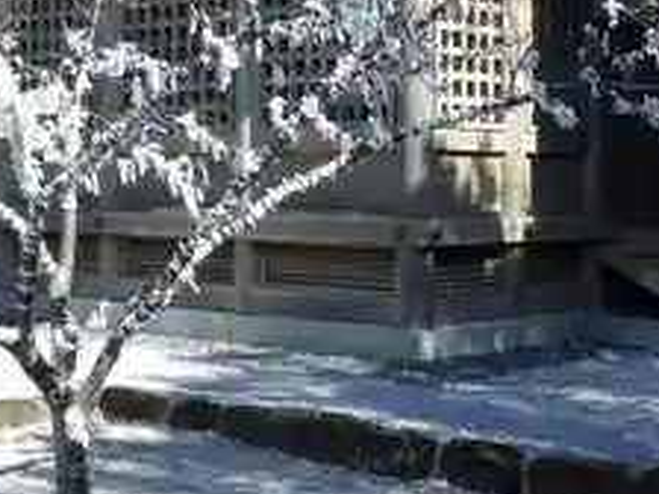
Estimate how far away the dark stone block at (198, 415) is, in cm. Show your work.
Endpoints: (169, 411), (222, 416)
Real size ≈ 27.6 cm
Apparent size = √((222 - 169)² + (416 - 411)²) = 53 px
Focal length ≈ 1460 px
Depth = focal length · real size / apparent size = 1460 · 27.6 / 53 = 760.3 cm
